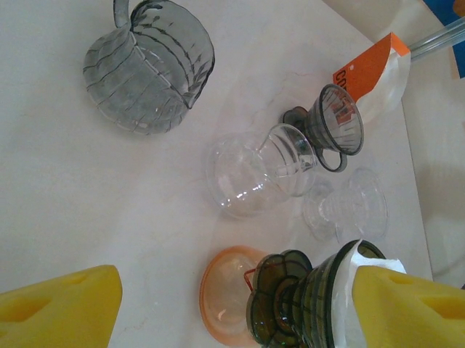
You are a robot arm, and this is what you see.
With x increasing to the right across the image, is the x-coordinate of the dripper located at x=298, y=301 greater than that of the orange cup located at x=221, y=290?
a. yes
b. no
a

Seen from the wrist camera, should the robot steer its gripper right or left to approach the dripper located at x=298, y=301?
a. right
b. left
a

Of the statements the filter located at x=350, y=255 is nearer or the orange cup located at x=221, y=290 is nearer, regarding closeness to the lens, which one holds?
a. the orange cup is nearer
b. the filter is nearer
b

With x set to the filter located at x=350, y=255's center column, would img[:, x:] contain the orange cup located at x=221, y=290's center?
a. no
b. yes
a

Suppose the dripper located at x=298, y=301 were placed in the orange cup located at x=221, y=290's spot. Would it appear smaller in the camera image than it does now?
a. no
b. yes
b

